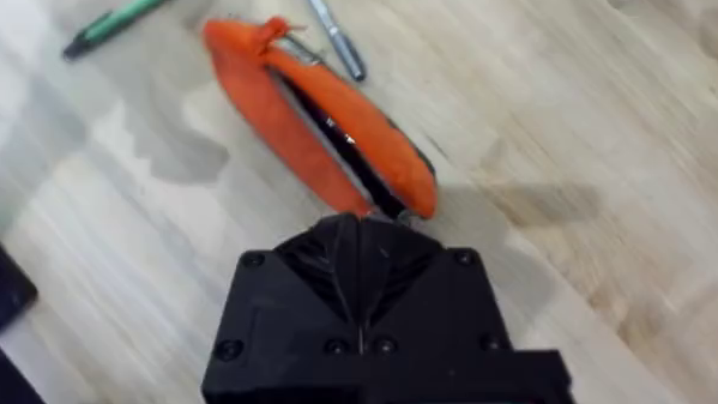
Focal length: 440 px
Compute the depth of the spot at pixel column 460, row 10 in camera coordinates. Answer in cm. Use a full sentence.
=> The spot at pixel column 460, row 10 has a depth from the camera of 38.1 centimeters.
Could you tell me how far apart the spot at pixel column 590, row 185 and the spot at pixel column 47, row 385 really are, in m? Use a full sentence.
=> Taking depth into account, the spot at pixel column 590, row 185 and the spot at pixel column 47, row 385 are 0.543 meters apart.
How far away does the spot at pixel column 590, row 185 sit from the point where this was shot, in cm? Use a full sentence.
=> The camera sees the spot at pixel column 590, row 185 at a depth of 37.2 centimeters.
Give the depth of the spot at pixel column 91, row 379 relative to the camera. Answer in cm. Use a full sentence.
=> Seen from the camera, the spot at pixel column 91, row 379 lies at a depth of 42.7 centimeters.
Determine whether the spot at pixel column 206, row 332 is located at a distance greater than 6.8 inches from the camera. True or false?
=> true
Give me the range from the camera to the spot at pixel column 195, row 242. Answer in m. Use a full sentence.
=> Measured from the camera, the spot at pixel column 195, row 242 is 0.413 meters away.
